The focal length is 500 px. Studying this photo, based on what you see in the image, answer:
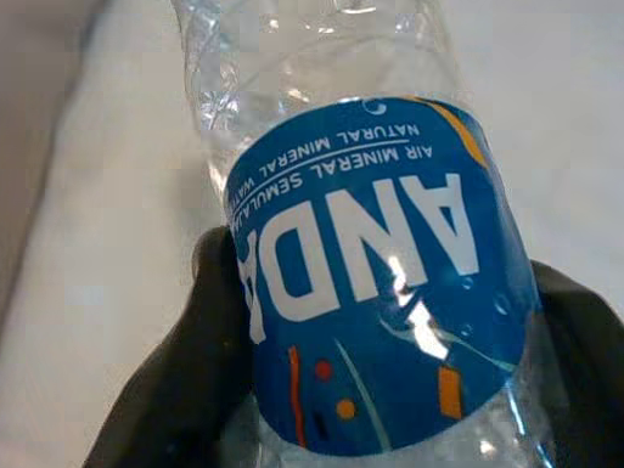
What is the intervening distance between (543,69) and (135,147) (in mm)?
223

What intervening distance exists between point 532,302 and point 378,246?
0.084ft

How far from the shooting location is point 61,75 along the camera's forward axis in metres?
0.23

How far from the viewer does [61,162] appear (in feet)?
0.69

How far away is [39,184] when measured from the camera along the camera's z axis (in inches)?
7.97

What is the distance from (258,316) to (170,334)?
0.01 meters

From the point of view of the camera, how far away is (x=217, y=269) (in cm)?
7.9

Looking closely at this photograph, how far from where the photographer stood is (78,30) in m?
0.25

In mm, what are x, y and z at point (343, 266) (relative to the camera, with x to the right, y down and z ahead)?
(4, 4, 66)

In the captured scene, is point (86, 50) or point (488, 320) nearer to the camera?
point (488, 320)

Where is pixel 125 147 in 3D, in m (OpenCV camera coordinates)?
(-0.080, -0.037, 0.217)

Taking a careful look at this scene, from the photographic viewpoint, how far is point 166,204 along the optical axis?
0.659 ft

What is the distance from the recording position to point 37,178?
0.668 feet

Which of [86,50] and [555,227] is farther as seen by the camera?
[86,50]

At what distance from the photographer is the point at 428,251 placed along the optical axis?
2.59 inches

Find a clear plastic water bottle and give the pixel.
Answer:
[355, 241]

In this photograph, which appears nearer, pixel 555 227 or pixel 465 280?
pixel 465 280
